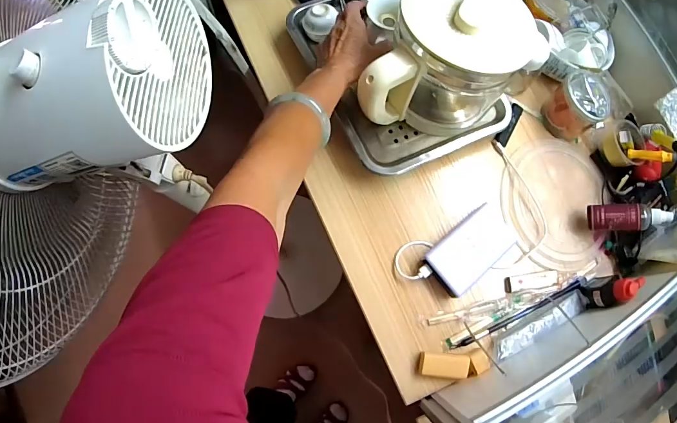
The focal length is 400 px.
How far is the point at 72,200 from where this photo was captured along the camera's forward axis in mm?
312

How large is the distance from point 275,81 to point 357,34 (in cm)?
16.8

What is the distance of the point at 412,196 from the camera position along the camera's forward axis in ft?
1.73

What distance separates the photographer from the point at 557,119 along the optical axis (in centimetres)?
54.3

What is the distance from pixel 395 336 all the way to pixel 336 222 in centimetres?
16.6

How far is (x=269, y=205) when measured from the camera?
27.2 centimetres

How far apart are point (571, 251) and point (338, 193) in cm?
35.5

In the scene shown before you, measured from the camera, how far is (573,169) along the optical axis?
0.54 metres

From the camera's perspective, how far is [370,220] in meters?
0.52

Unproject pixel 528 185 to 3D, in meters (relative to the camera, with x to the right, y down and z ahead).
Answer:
(0.277, -0.043, 0.531)

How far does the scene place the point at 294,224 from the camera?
4.015ft

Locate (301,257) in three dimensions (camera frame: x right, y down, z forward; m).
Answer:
(-0.114, 0.142, 1.213)

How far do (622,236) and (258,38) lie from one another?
650mm

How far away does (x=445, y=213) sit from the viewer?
52.2cm

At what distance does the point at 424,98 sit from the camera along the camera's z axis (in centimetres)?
47.0

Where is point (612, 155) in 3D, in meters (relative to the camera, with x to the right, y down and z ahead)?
(0.426, -0.098, 0.508)
